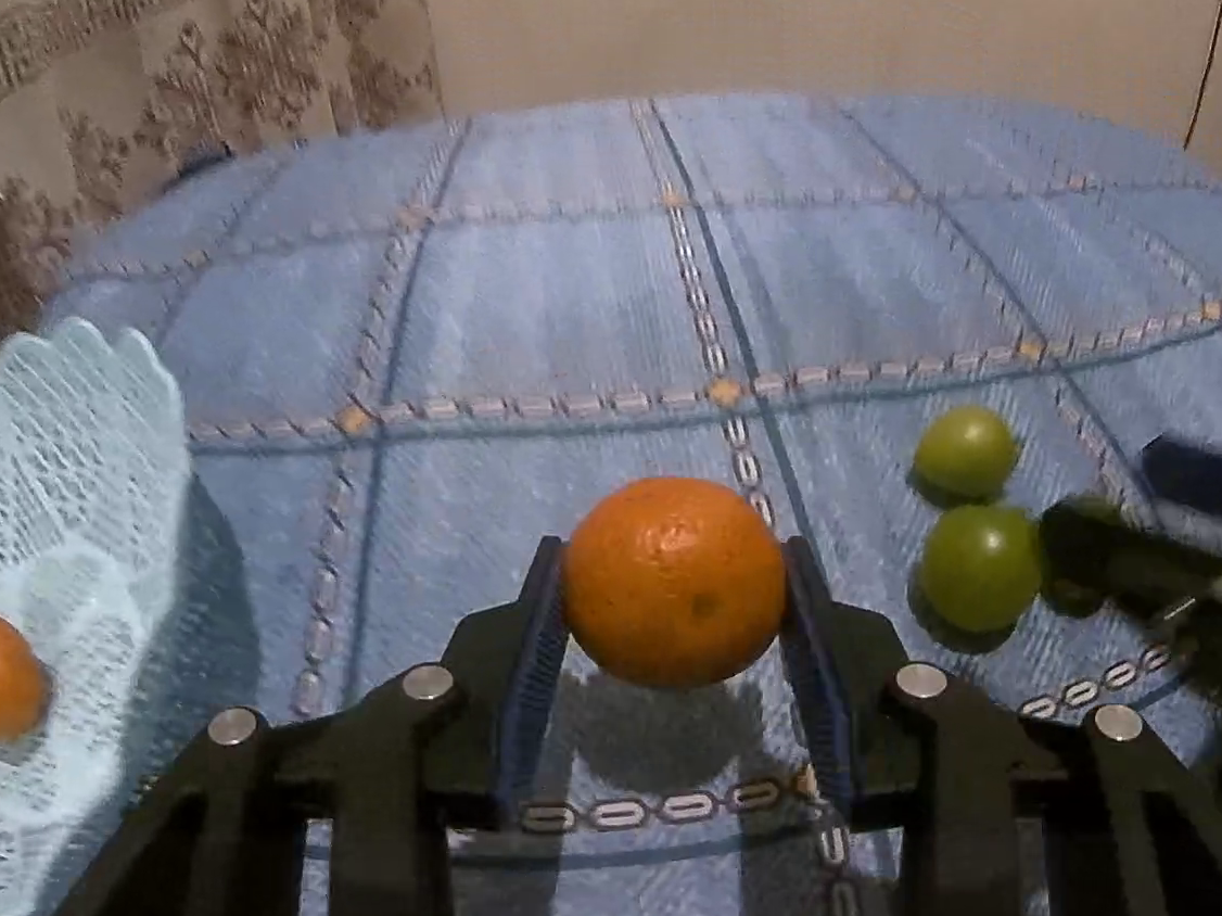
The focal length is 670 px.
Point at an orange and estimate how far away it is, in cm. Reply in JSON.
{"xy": [673, 572], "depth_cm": 9.8}
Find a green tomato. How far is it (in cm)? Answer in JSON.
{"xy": [980, 572], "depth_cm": 14.8}
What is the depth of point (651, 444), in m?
0.208
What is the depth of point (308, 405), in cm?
21.3
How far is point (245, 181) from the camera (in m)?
0.359
